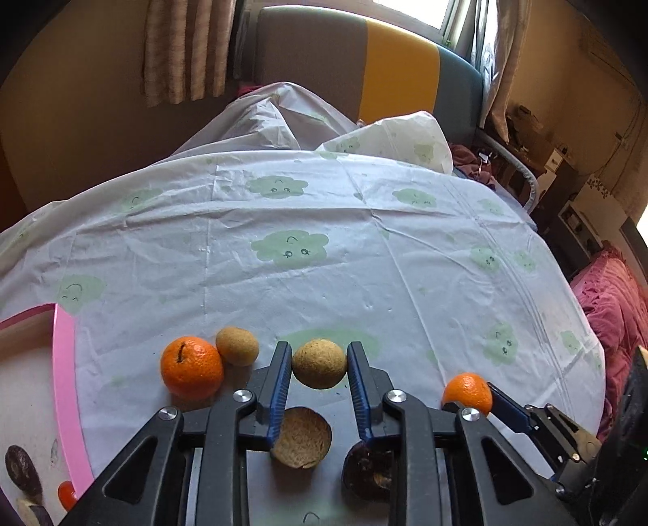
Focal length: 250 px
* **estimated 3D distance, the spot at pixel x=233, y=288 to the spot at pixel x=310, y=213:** 11 centimeters
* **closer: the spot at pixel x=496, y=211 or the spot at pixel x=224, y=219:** The spot at pixel x=224, y=219
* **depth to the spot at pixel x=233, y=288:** 18 centimeters
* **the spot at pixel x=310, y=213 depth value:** 24 centimeters
